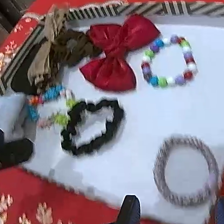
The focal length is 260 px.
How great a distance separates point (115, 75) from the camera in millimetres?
285

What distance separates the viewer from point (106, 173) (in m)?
0.242

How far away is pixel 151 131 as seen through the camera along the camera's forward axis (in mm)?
242

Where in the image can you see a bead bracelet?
[169,60]

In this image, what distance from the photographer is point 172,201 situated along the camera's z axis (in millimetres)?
194

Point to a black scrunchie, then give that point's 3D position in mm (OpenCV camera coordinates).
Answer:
(92, 127), at (-22, 17, 278)

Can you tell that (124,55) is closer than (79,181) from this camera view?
No

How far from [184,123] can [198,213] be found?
0.085 m

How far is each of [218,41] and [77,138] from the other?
18.9 cm

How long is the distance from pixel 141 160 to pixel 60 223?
105 millimetres

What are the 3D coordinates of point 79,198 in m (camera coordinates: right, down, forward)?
(-0.034, 0.084, 0.244)

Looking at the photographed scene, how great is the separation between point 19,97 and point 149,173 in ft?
0.654

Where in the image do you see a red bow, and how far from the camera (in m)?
(116, 50), 0.297 m

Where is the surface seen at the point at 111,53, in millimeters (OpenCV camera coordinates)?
(-2, -68, 296)

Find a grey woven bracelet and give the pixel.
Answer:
[185, 171]

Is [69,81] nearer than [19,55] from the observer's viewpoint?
Yes

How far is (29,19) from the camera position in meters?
0.508

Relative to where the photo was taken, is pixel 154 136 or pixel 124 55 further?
pixel 124 55

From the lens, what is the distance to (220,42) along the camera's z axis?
261 millimetres

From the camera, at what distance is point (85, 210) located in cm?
23.5

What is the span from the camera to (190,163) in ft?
0.685
